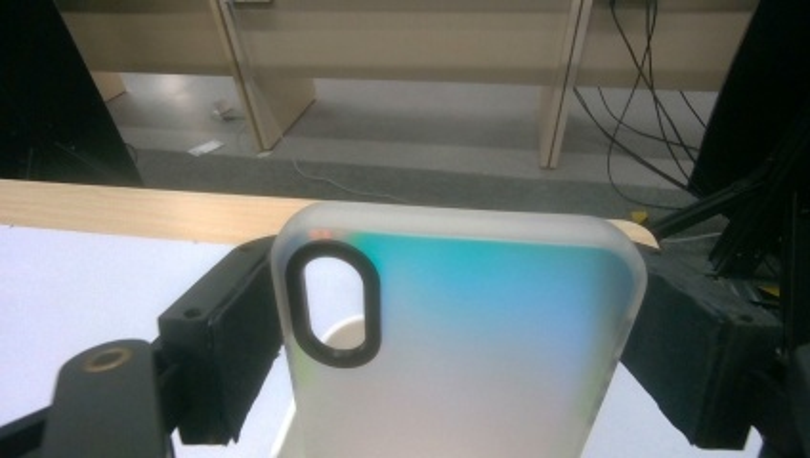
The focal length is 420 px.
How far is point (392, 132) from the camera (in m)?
1.911
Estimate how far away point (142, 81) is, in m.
2.554
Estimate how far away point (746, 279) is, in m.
1.104
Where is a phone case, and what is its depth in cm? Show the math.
Position in the image: (501, 291)
Endpoints: (283, 330), (629, 330)
Size in the image = 629 - 283 = 346 px
True size: about 6.5 cm
Depth = focal length * true size / size in the image = 420 * 6.5 / 346 = 7.9 cm
